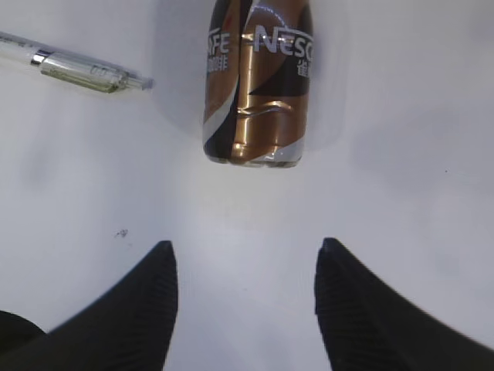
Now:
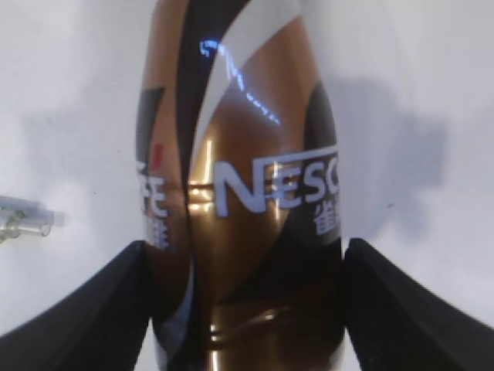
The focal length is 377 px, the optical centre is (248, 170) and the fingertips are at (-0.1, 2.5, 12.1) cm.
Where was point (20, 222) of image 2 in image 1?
[128, 79]
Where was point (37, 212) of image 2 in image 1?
[136, 76]
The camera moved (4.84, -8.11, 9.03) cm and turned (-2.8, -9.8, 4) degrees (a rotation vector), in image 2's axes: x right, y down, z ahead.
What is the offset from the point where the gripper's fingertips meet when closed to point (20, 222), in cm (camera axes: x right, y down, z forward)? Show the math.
In image 1: (128, 79)
Lens distortion: small
Corrected for the turn = (128, 79) rotated by (2.8, 9.8, -4) degrees = (188, 69)
Disparity in x = 188 - 20 = 168 px
Pixels from centre = 188 - 248 = -60 px
Depth = (focal length × move right - pixels from centre × move ahead) / disparity = (377 × 4.84 - (-60) × 9.03) / 168 = (1824.68 - (-541.8)) / 168 = 2366.48 / 168 = 14.1 cm
Right of the camera = (x - centre x) × depth / focal length = (20 - 248) × 14.1 / 377 = -8.5 cm
Down from the camera = (y - centre y) × depth / focal length = (222 - 170) × 14.1 / 377 = 1.9 cm
Offset = (right, down, depth) - fingertips = (-8.5, 1.9, 14.1) - (-0.1, 2.5, 12.1) = (-8.4, -0.6, 2.0) cm
Between the fingers? no
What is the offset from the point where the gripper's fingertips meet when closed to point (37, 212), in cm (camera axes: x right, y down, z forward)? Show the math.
In image 1: (136, 76)
Lens distortion: small
Corrected for the turn = (136, 76) rotated by (2.8, 9.8, -4) degrees = (196, 66)
Disparity in x = 196 - 37 = 159 px
Pixels from centre = 196 - 248 = -52 px
Depth = (focal length × move right - pixels from centre × move ahead) / disparity = (377 × 4.84 - (-52) × 9.03) / 159 = (1824.68 - (-469.56)) / 159 = 2294.24 / 159 = 14.4 cm
Right of the camera = (x - centre x) × depth / focal length = (37 - 248) × 14.4 / 377 = -8.1 cm
Down from the camera = (y - centre y) × depth / focal length = (212 - 170) × 14.4 / 377 = 1.6 cm
Offset = (right, down, depth) - fingertips = (-8.1, 1.6, 14.4) - (-0.1, 2.5, 12.1) = (-8.0, -0.9, 2.3) cm
Between the fingers? no
